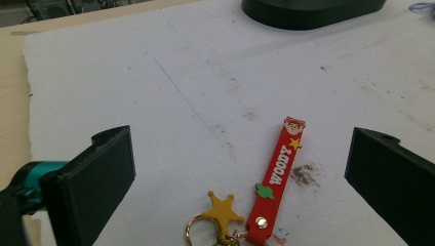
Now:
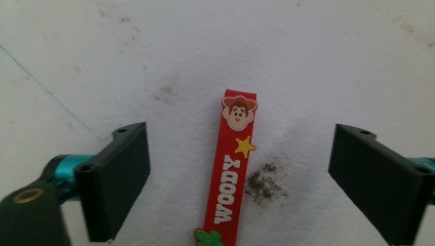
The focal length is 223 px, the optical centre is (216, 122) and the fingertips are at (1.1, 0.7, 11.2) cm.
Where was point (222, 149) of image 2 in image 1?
[281, 142]
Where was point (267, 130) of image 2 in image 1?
[309, 147]
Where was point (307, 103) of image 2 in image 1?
[337, 139]
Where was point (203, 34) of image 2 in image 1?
[275, 94]
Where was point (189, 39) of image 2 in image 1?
[267, 94]
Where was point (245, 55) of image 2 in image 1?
[299, 108]
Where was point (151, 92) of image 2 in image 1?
[241, 113]
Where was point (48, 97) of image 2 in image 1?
[185, 102]
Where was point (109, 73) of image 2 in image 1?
[219, 99]
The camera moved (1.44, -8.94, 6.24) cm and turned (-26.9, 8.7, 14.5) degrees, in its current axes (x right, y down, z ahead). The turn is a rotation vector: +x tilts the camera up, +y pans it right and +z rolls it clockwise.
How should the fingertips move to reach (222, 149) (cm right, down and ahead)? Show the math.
Same point in image 1: (281, 142)
Lens distortion: small
Without the rotation = (281, 142) rotated by (26.9, -8.7, -14.5) degrees = (238, 21)
Shift in y = 21 - 149 = -128 px
Pixels from centre = 21 - 122 = -101 px
Depth = (focal length * move down - pixels from centre * move ahead) / shift = (223 * (-8.94) - (-101) * 6.24) / (-128) = (-1993.62 - (-630.24)) / (-128) = -1363.38 / (-128) = 10.7 cm
Right of the camera = (x - centre x) * depth / focal length = (222 - 216) * 10.7 / 223 = 0.3 cm
Down from the camera = (y - centre y) * depth / focal length = (149 - 122) * 10.7 / 223 = 1.3 cm
Offset = (right, down, depth) - fingertips = (0.3, 1.3, 10.7) - (1.1, 0.7, 11.2) = (-0.8, 0.6, -0.5) cm
Would closing now pinch that exact spot? yes
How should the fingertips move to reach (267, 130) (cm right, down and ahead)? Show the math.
Same point in image 1: (309, 147)
Lens distortion: small
Without the rotation = (309, 147) rotated by (26.9, -8.7, -14.5) degrees = (267, 20)
Shift in y = 20 - 130 = -110 px
Pixels from centre = 20 - 122 = -102 px
Depth = (focal length * move down - pixels from centre * move ahead) / shift = (223 * (-8.94) - (-102) * 6.24) / (-110) = (-1993.62 - (-636.48)) / (-110) = -1357.14 / (-110) = 12.3 cm
Right of the camera = (x - centre x) * depth / focal length = (267 - 216) * 12.3 / 223 = 2.8 cm
Down from the camera = (y - centre y) * depth / focal length = (130 - 122) * 12.3 / 223 = 0.4 cm
Offset = (right, down, depth) - fingertips = (2.8, 0.4, 12.3) - (1.1, 0.7, 11.2) = (1.7, -0.3, 1.1) cm
Would closing now pinch that exact spot? maybe
